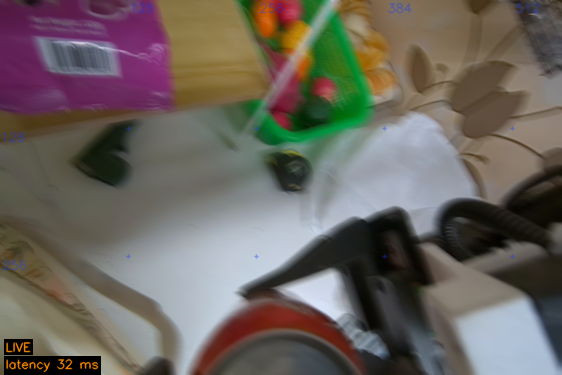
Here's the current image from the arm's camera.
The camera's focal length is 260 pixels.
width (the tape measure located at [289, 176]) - 2.8 inches
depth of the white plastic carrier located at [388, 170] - 25.4 inches
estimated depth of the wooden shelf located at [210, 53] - 12.5 inches
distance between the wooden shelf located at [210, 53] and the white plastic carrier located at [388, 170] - 19.1 inches
